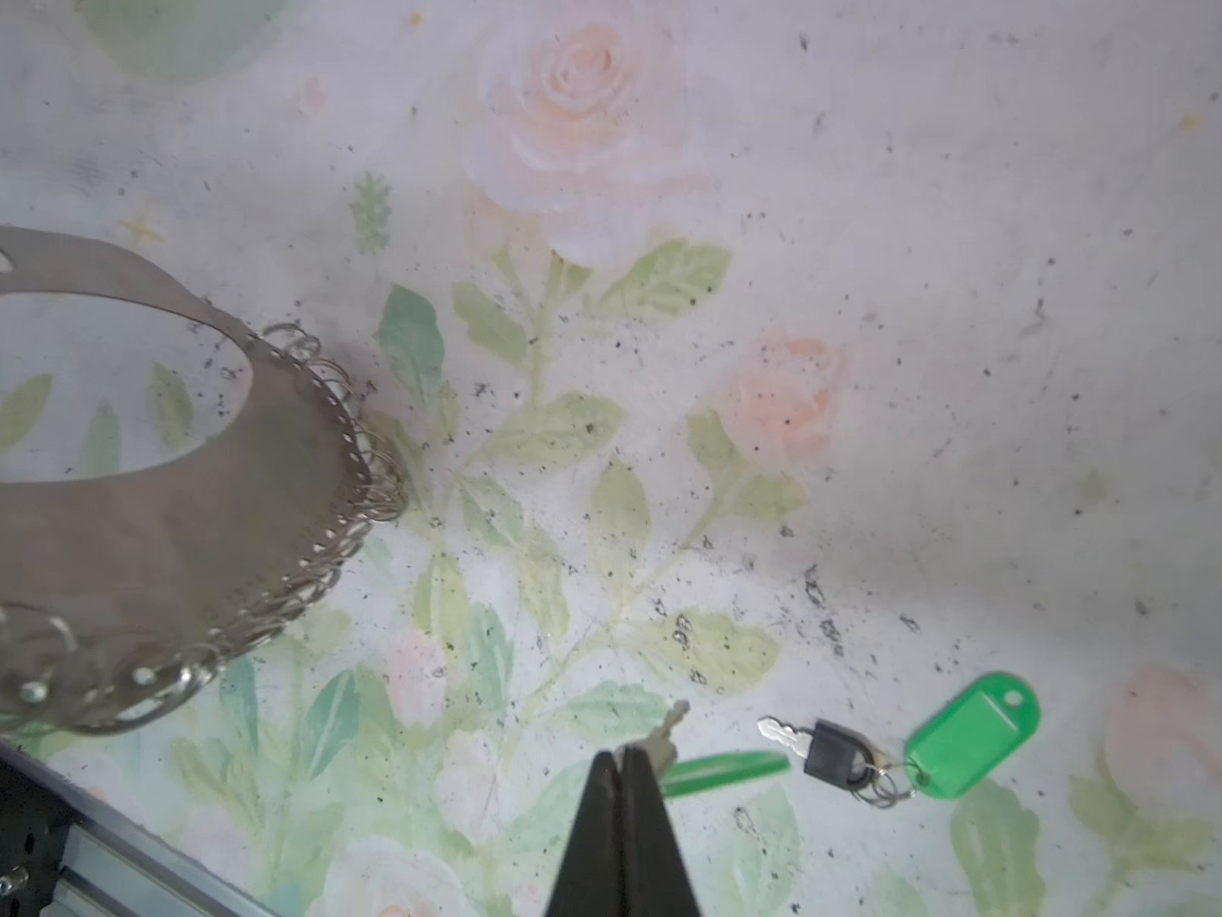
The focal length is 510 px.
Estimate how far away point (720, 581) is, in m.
0.20
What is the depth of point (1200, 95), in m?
0.17
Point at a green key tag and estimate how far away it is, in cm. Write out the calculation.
Position in the image: (987, 720)
Opposite edges: (913, 784), (1029, 687)
Size in the image = √((1029 - 913)² + (784 - 687)²) = 151 px
Physical size ≈ 5.0 cm
Depth = focal length × physical size / size in the image = 510 × 5.0 / 151 = 16.9 cm
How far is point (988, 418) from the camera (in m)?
0.18
